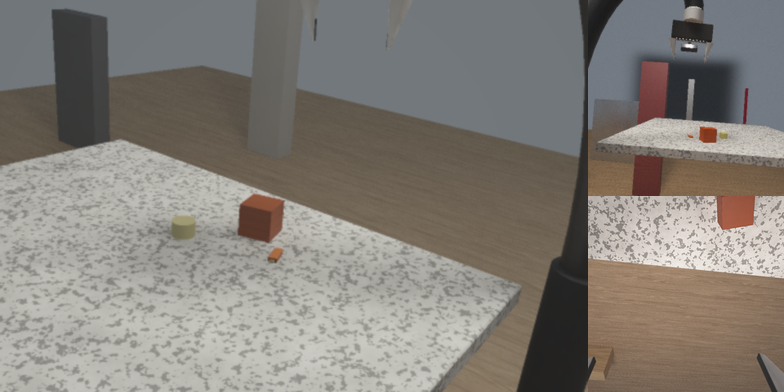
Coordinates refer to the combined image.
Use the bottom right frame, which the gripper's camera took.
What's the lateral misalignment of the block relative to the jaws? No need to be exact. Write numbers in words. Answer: right by nine centimetres
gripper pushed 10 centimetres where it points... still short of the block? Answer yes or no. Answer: yes
